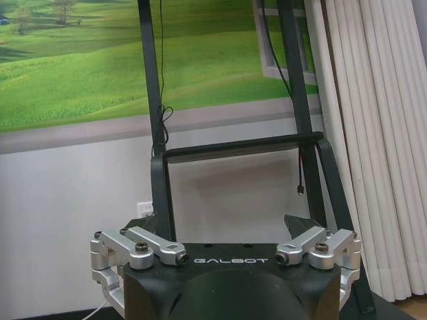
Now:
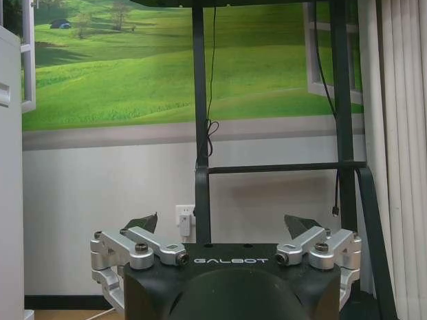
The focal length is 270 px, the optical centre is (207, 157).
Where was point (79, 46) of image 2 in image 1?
[20, 43]
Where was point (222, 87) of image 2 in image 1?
[176, 76]
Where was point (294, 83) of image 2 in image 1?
[249, 68]
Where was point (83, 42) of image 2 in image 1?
[24, 38]
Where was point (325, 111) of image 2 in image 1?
[282, 94]
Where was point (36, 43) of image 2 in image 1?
out of view
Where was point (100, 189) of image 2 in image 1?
[53, 194]
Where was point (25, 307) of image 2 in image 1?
out of view
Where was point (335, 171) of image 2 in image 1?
[296, 150]
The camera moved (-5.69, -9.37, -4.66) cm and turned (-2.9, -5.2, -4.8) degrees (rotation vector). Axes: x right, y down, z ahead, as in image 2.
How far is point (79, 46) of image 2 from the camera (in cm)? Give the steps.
In image 1: (20, 43)
Lens distortion: small
With the camera's turn undone = (20, 43) rotated by (2.9, 5.2, 4.8) degrees = (61, 19)
Disparity in y = 19 - 46 = -27 px
Pixels from centre = 19 - 157 = -138 px
Depth = (focal length × move down - pixels from centre × move ahead) / disparity = (270 × (-9.37) - (-138) × (-4.66)) / (-27) = (-2529.9 - 643.08) / (-27) = -3172.98 / (-27) = 117.5 cm
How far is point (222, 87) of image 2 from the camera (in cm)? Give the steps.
In image 1: (176, 76)
Lens distortion: small
With the camera's turn undone = (176, 76) rotated by (2.9, 5.2, 4.8) degrees = (208, 60)
Disparity in y = 60 - 87 = -27 px
Pixels from centre = 60 - 157 = -97 px
Depth = (focal length × move down - pixels from centre × move ahead) / disparity = (270 × (-9.37) - (-97) × (-4.66)) / (-27) = (-2529.9 - 452.02) / (-27) = -2981.92 / (-27) = 110.4 cm
